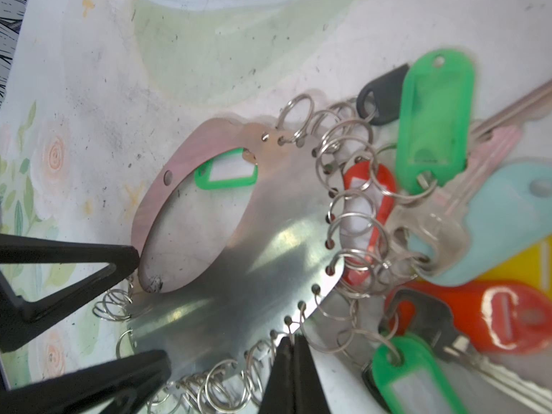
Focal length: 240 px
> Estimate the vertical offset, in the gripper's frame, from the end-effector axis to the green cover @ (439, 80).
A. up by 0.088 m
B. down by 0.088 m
A. up by 0.088 m
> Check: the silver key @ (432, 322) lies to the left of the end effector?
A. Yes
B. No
B. No
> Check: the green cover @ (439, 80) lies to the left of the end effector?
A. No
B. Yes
A. No
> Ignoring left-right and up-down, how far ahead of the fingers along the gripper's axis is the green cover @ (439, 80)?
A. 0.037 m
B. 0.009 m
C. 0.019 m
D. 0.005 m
A. 0.037 m
